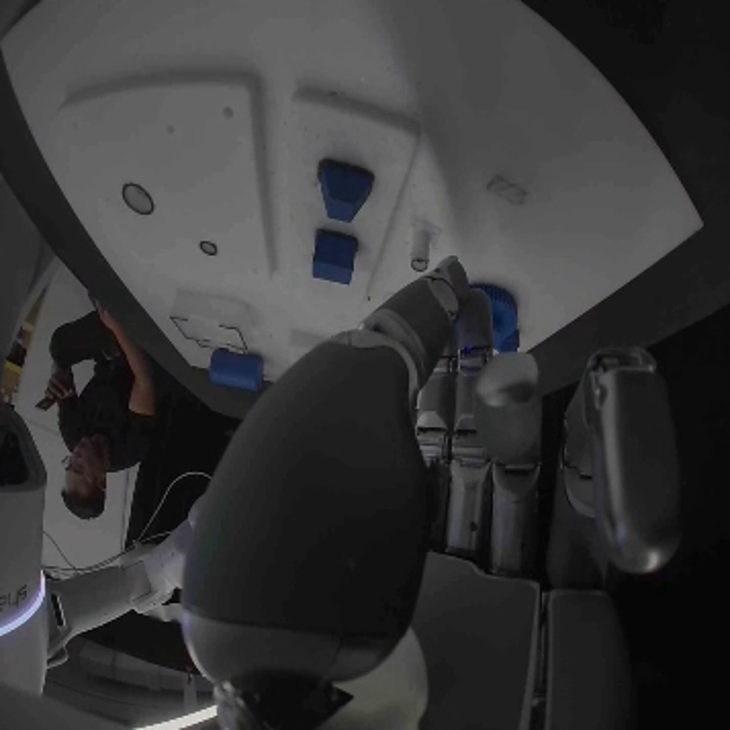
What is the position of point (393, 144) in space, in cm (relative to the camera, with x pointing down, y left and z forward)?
(-7.2, -1.0, 10.0)

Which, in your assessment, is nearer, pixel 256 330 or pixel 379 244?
pixel 379 244

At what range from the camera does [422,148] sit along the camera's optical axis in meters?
0.107

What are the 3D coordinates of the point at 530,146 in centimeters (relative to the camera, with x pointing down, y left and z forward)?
(-7.8, -6.9, 9.3)

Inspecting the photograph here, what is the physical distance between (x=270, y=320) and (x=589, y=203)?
0.250m

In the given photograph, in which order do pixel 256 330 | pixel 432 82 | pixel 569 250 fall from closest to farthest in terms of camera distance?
1. pixel 432 82
2. pixel 569 250
3. pixel 256 330

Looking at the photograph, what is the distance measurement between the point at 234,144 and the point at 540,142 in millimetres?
133

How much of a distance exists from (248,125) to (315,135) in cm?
2.9

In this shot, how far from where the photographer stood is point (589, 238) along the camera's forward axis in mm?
119

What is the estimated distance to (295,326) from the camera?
0.830 ft

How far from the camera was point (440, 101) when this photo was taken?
0.291 feet

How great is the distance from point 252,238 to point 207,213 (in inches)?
1.15

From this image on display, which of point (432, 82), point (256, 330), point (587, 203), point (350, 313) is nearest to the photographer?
point (432, 82)

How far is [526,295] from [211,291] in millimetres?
249

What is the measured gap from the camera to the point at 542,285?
0.160 meters

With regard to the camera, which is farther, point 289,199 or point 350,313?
point 350,313

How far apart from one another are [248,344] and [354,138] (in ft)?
0.776

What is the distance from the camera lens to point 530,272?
0.155 metres

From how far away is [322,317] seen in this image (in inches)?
9.32

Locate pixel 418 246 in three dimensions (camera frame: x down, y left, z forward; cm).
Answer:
(-5.2, -2.8, 14.4)

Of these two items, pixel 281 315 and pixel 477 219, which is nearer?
pixel 477 219

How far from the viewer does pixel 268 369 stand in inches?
14.01

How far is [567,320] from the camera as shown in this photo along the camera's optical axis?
18.2 centimetres
